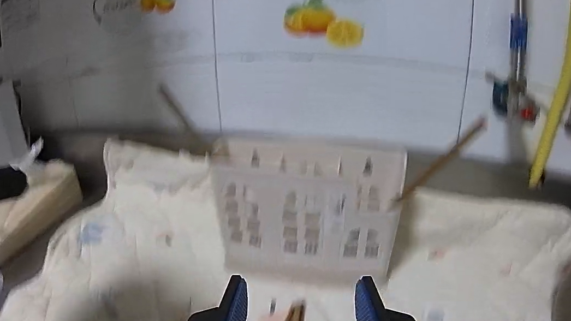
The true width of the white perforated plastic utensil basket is 0.185 metres.
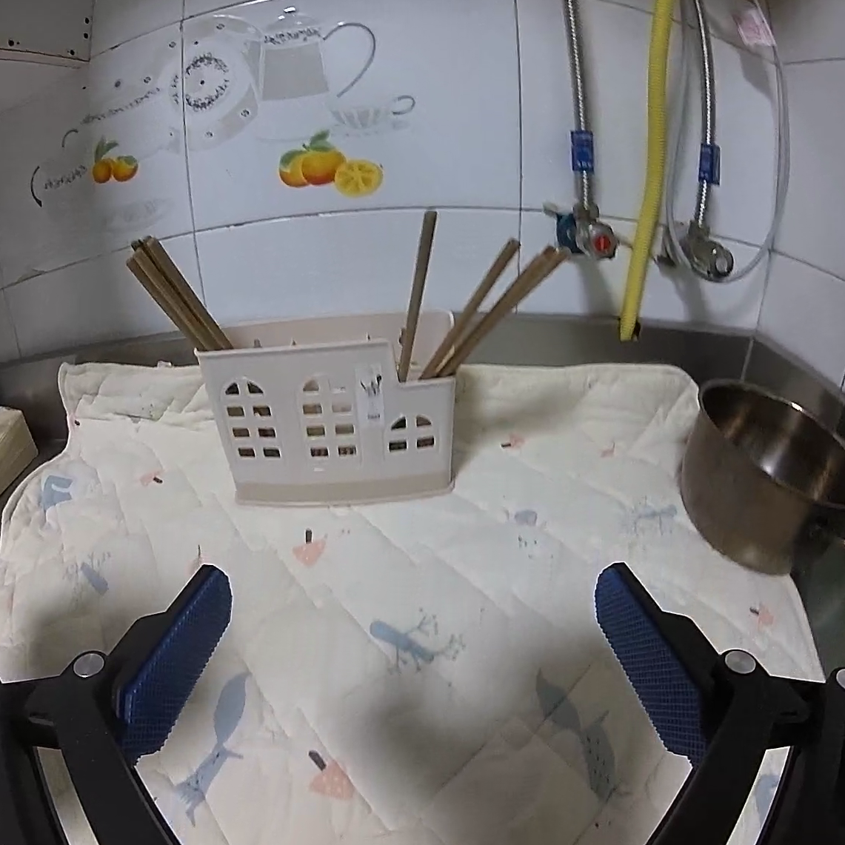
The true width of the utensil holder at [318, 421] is 0.188 metres.
